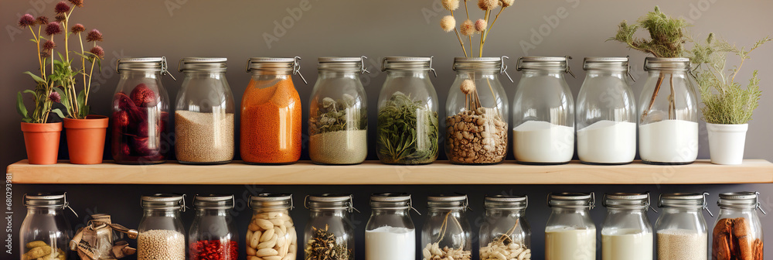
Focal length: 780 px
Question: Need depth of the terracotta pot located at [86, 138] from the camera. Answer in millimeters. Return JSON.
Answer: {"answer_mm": 1315}

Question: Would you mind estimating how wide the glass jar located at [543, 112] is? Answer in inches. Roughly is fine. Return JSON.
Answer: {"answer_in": 4}

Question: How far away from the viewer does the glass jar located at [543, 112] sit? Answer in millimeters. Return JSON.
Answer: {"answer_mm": 1330}

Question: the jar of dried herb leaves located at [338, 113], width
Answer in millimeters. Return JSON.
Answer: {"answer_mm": 99}

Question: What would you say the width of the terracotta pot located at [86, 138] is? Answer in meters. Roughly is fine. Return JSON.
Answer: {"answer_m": 0.08}

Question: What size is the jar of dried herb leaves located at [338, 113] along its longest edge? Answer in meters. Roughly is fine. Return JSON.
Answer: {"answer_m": 0.18}

